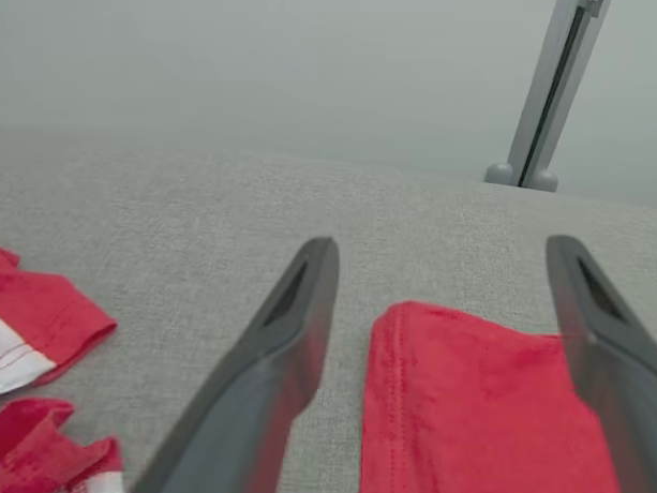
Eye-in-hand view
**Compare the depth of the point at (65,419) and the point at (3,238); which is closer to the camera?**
the point at (65,419)

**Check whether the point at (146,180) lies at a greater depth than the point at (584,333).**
yes

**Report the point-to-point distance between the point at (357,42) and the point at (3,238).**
48.1 centimetres

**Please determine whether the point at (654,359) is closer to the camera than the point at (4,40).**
yes

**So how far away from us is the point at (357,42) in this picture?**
67.1 centimetres

